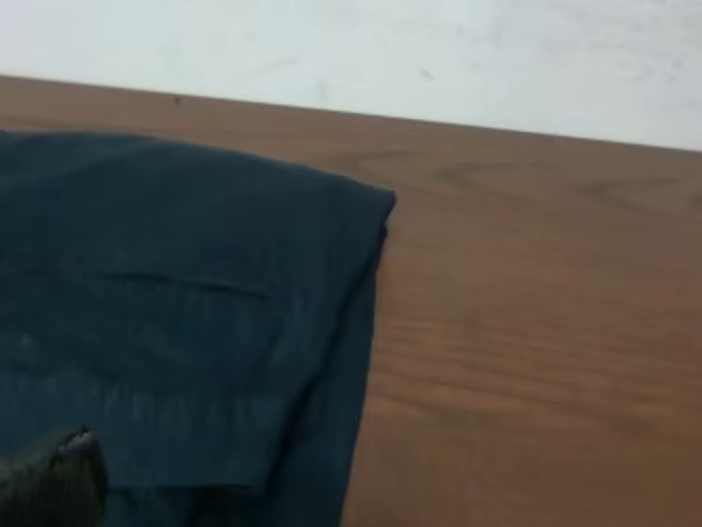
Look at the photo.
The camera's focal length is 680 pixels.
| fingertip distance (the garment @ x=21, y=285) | 26.5 centimetres |
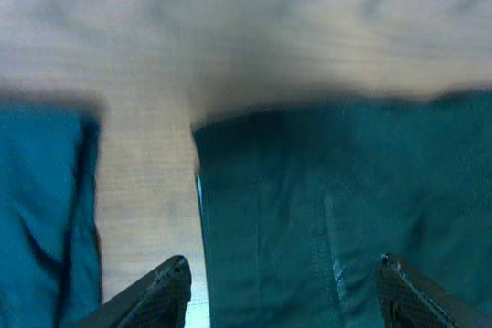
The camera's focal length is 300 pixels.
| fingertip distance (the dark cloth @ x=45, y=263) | 19.1 centimetres |
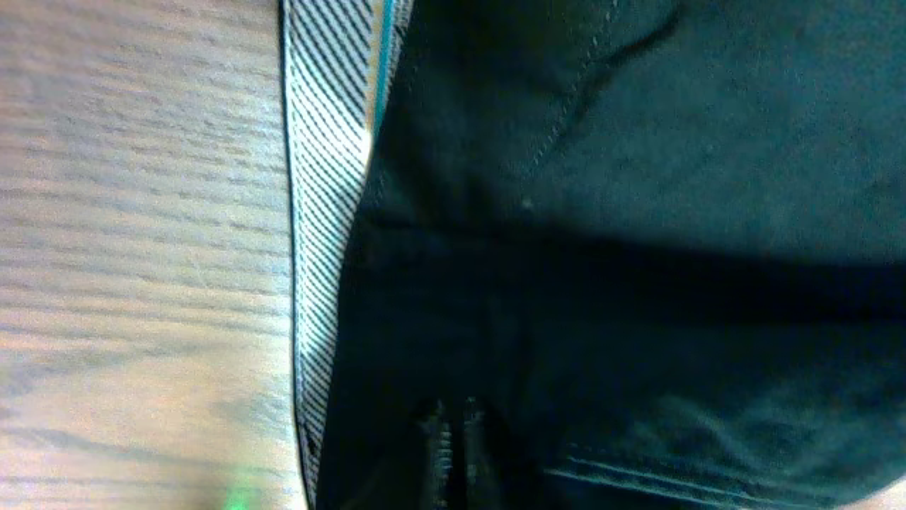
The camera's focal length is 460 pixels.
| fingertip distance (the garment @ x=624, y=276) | 7.9 centimetres |
